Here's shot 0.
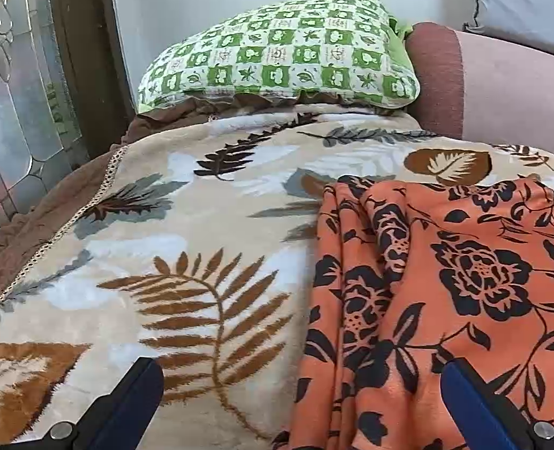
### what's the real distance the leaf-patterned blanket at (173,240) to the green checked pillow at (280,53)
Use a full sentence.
From the leaf-patterned blanket at (173,240) to the green checked pillow at (280,53) it is 14.6 in.

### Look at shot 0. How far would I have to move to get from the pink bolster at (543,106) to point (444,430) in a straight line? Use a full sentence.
Taking depth into account, the pink bolster at (543,106) and point (444,430) are 24.9 in apart.

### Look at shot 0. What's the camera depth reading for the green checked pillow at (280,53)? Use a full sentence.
Measured from the camera, the green checked pillow at (280,53) is 19.5 in away.

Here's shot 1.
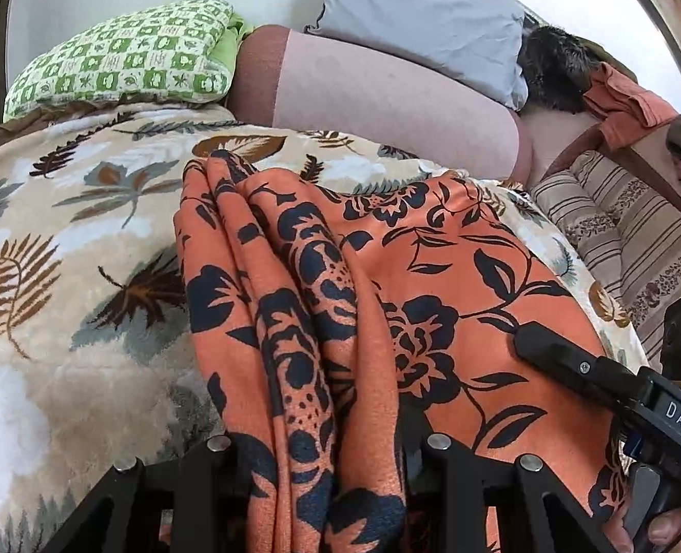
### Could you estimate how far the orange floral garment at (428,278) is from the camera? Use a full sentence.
The estimated depth of the orange floral garment at (428,278) from the camera is 7.0 in.

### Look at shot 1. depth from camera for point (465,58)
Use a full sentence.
Relative to the camera, point (465,58) sits at a depth of 25.2 in.

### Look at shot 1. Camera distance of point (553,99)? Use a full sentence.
Along the camera's viewing axis, point (553,99) is 28.0 in out.

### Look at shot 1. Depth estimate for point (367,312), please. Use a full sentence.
The image puts point (367,312) at a depth of 4.2 in.

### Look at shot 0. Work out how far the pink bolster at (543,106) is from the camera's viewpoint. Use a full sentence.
Relative to the camera, the pink bolster at (543,106) sits at a depth of 17.3 in.

